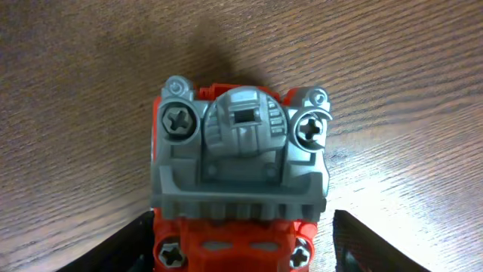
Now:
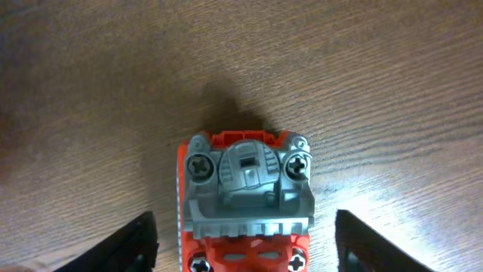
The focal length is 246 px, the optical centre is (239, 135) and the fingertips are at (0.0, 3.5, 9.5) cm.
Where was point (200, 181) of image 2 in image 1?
[177, 141]
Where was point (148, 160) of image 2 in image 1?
[117, 125]
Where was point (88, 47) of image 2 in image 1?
out of view
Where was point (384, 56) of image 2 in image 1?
out of view
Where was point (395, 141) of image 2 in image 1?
[417, 96]
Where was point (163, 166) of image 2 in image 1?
[136, 133]
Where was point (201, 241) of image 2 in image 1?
[174, 222]
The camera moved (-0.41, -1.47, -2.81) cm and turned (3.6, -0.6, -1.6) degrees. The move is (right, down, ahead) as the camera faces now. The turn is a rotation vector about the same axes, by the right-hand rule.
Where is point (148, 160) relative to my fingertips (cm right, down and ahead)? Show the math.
In image 1: (117, 125)
Lens distortion: small
With the camera's turn undone = (117, 125) rotated by (-3.6, 0.6, 1.6) degrees = (120, 137)
Parallax in x = 120 − 148 = -28 px
Pixels from centre = 120 − 239 = -119 px
Depth = (focal length × move right − pixels from centre × move ahead) / parallax = (246 × (-0.41) − (-119) × (-2.81)) / (-28) = (-100.86 − 334.39) / (-28) = -435.25 / (-28) = 15.5 cm
Right of the camera = (x − centre x) × depth / focal length = (148 − 239) × 15.5 / 246 = -5.7 cm
Down from the camera = (y − centre y) × depth / focal length = (160 − 135) × 15.5 / 246 = 1.6 cm
Offset = (right, down, depth) − fingertips = (-5.7, 1.6, 15.5) − (0.0, 3.5, 9.5) = (-5.7, -1.9, 6.0) cm
Between the fingers? no
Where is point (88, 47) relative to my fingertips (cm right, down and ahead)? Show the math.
In image 1: out of view, so can't triangulate
Estimated depth ≈ 14.8 cm
Right of the camera = (x − centre x) × depth / focal length = (88 − 239) × 14.8 / 246 = -9.1 cm
Down from the camera = (y − centre y) × depth / focal length = (47 − 135) × 14.8 / 246 = -5.3 cm
Offset = (right, down, depth) − fingertips = (-9.1, -5.3, 14.8) − (0.0, 3.5, 9.5) = (-9.1, -8.8, 5.3) cm
Between the fingers? no
